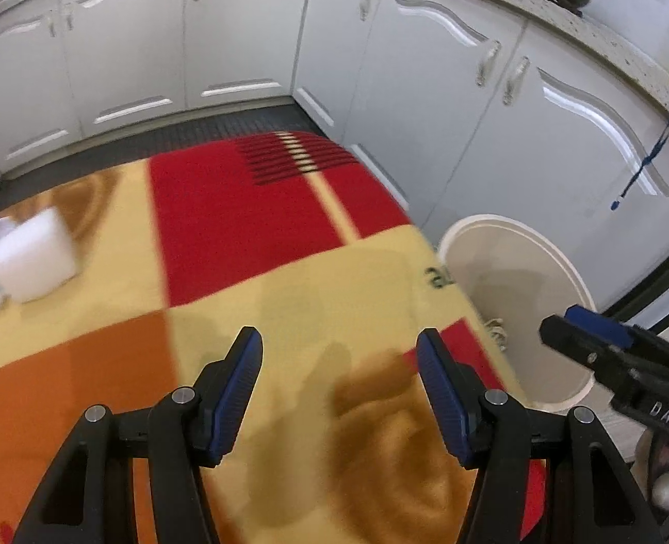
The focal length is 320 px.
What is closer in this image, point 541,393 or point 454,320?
point 454,320

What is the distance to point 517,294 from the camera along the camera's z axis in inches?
17.72

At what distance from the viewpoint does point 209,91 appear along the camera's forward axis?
105.5 centimetres

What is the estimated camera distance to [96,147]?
0.943 m

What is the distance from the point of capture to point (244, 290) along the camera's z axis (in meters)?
0.185

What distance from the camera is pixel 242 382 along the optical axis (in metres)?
0.096

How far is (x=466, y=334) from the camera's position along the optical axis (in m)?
0.195

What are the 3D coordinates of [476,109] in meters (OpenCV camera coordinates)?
(0.292, -0.331, 0.542)

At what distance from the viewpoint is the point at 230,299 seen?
180 mm

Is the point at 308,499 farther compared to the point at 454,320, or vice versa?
the point at 454,320

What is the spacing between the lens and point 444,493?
135mm

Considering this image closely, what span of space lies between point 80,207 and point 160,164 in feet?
0.264

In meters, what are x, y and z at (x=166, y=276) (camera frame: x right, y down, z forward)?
(-0.105, 0.004, 0.179)

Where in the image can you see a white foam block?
(38,254)

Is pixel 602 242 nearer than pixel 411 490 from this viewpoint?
No

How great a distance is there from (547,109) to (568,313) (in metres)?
0.427

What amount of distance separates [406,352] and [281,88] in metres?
1.345

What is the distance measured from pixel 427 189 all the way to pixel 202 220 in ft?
2.187

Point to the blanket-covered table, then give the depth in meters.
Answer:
(291, 283), 0.194 meters
